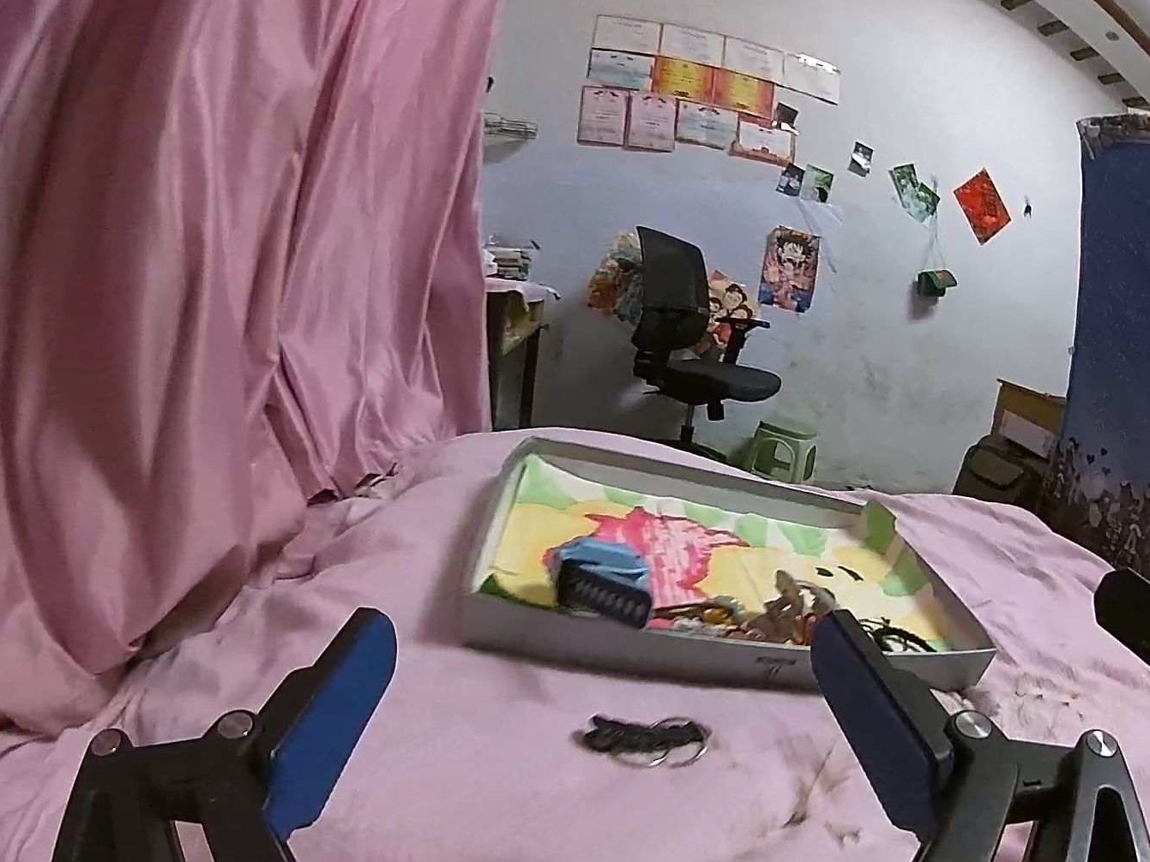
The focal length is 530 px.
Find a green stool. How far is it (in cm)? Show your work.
Location: (781, 452)
Opposite edges: (751, 440), (816, 458)
Apparent size = sqrt((816 - 751)**2 + (458 - 440)**2) = 67 px
True size ~ 28.6 cm
Depth = focal length * true size / apparent size = 530 * 28.6 / 67 = 226.2 cm
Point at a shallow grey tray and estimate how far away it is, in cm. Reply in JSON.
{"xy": [490, 622], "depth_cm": 24.8}
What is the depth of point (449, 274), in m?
0.964
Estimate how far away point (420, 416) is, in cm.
90.0
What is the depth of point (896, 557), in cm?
42.3
